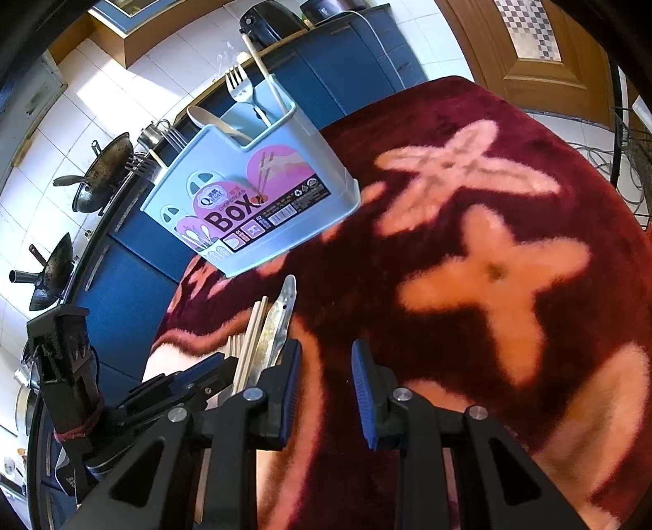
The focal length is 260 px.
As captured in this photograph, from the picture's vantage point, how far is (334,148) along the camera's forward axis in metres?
0.342

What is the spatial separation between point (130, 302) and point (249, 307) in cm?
62.3

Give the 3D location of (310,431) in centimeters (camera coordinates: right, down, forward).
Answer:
(-0.9, 9.3, 12.1)

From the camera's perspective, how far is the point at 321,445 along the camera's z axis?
112 millimetres

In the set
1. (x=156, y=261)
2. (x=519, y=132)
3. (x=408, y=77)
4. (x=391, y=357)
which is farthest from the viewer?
(x=408, y=77)

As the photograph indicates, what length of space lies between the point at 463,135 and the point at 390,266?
16.4 centimetres

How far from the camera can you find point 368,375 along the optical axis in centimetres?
8.8

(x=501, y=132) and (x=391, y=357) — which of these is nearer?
(x=391, y=357)

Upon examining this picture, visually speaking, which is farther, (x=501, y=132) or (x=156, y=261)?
(x=156, y=261)

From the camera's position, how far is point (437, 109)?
0.841ft

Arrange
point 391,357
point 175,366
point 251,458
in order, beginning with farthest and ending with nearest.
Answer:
point 175,366 → point 391,357 → point 251,458

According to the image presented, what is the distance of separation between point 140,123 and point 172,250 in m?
0.752

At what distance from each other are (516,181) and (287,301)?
19.3 cm

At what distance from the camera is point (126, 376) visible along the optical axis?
59.0 cm

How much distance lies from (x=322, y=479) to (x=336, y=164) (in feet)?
0.775

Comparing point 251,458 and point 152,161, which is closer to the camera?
point 251,458

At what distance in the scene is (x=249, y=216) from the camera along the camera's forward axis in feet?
0.742

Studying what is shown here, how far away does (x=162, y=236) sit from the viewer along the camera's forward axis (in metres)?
0.612

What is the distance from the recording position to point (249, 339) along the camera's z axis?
0.621 ft

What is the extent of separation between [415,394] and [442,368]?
0.037 m

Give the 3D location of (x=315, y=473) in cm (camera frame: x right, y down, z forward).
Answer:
(-0.6, 11.1, 10.3)

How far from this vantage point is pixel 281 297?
0.197m

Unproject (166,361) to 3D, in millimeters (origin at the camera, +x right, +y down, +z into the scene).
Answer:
(-209, 123, 268)
